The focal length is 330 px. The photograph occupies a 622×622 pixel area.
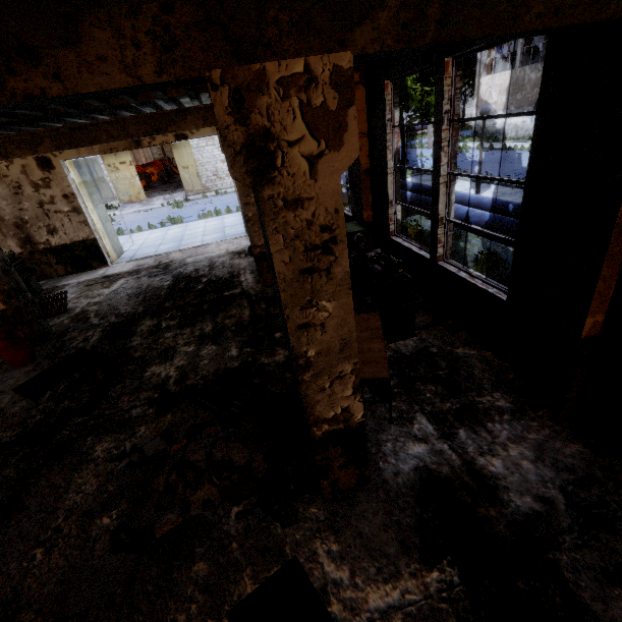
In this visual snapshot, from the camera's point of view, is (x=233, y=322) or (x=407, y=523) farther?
(x=233, y=322)

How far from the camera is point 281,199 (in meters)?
2.09

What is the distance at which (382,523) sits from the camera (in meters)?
3.34

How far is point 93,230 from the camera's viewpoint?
481 inches

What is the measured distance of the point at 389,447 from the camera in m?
4.08

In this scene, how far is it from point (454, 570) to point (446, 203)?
5128 mm

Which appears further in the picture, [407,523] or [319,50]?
[407,523]

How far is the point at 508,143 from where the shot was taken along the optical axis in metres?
28.2

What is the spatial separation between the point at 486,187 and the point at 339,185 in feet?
53.6

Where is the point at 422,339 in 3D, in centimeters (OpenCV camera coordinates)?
(202, 51, 587)

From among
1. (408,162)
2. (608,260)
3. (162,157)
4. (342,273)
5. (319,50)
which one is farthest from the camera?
(162,157)

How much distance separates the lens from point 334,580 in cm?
299

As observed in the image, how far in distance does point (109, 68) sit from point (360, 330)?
4070mm

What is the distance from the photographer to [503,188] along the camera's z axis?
48.4 ft

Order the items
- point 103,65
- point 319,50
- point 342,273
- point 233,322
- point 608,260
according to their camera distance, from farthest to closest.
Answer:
point 233,322 > point 608,260 > point 342,273 > point 319,50 > point 103,65

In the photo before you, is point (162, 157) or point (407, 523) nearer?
point (407, 523)

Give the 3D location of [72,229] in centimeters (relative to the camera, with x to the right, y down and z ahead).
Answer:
(-882, -303, 1203)

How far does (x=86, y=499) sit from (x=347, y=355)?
3905 mm

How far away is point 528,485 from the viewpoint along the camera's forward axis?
3.46m

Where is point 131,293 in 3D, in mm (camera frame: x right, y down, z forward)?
(-5491, -540, 9981)

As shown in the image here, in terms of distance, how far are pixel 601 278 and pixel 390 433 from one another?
9.28 feet

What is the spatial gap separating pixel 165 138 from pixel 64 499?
1141cm

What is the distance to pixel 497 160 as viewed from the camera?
21458mm
